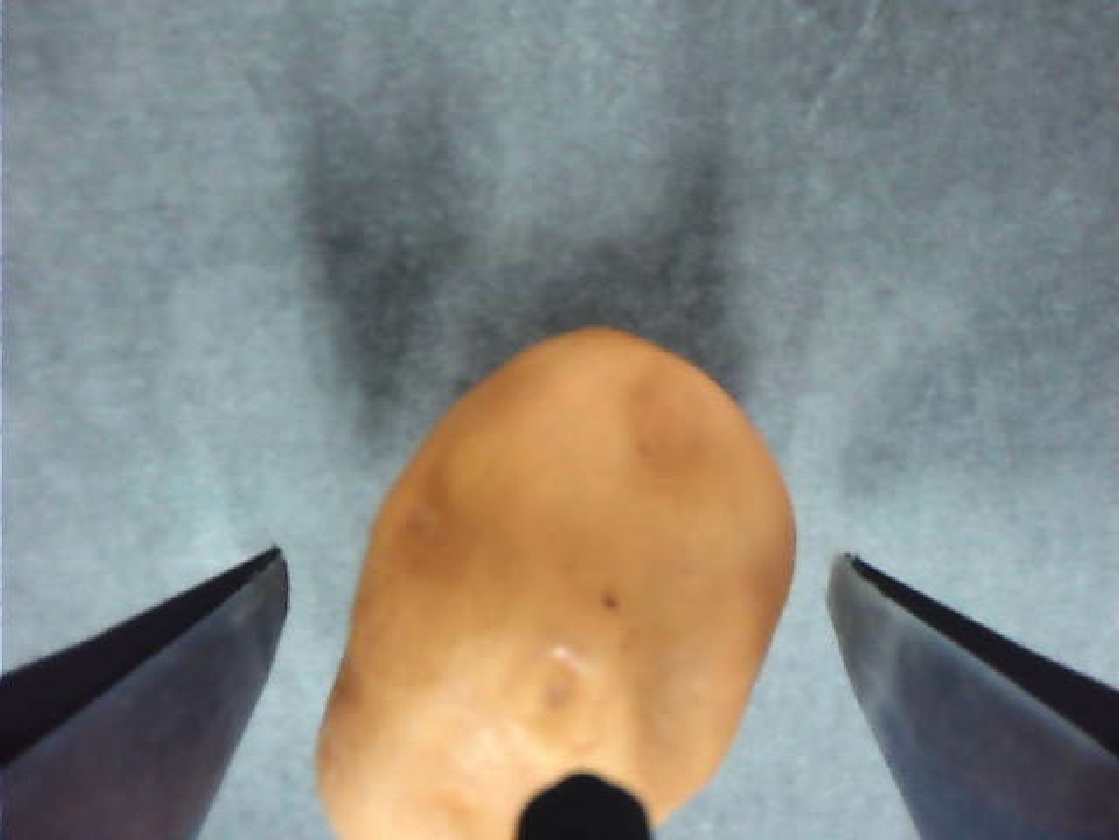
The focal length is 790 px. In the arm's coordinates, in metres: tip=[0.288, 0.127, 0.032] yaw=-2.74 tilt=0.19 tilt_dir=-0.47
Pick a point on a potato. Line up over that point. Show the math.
Potato: at (569, 580)
Where the gripper would land: (572, 569)
Offset right in the picture: about 0.003 m
Offset up in the picture: about 0.011 m
Picture right, in the arm's axes = (cos(yaw), sin(yaw)) = (cos(-2.74), sin(-2.74)) = (-0.920, -0.391)
Picture up, in the arm's axes = (-sin(yaw), cos(yaw)) = (0.391, -0.920)
Move = offset right * picture right + offset up * picture up = 0.003 * (-0.920, -0.391) + 0.011 * (0.391, -0.920) = (0.002, -0.011) m
Target = tip + move = (0.288, 0.127) + (0.002, -0.011) = (0.290, 0.116) m
Distance to move = sqrt(0.002^2 + (-0.011)^2) = 0.011 m
Lined up already (within 0.02 m)? 0.011 < 0.02, so yes
